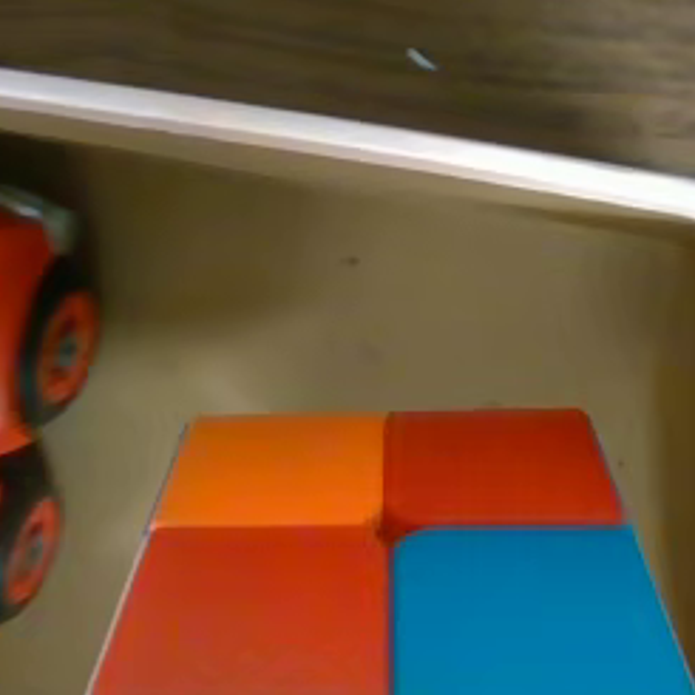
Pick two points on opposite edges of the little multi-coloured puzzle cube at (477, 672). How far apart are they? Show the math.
Actual span ≈ 4.8 cm
Edges: (97, 672), (687, 672)
Span in the image = 687 − 97 = 590 px
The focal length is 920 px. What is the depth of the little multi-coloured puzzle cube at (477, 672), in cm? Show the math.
Distance from the camera = focal length × actual span ÷ span in the image = 920 × 4.8 ÷ 590 = 7.5 cm
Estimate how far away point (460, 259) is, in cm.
18.5
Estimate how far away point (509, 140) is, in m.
0.183
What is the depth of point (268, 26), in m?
0.182
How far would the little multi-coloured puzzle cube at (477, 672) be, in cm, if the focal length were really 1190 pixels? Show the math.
Distance from the camera = focal length × actual span ÷ span in the image = 1190 × 4.8 ÷ 590 = 9.7 cm
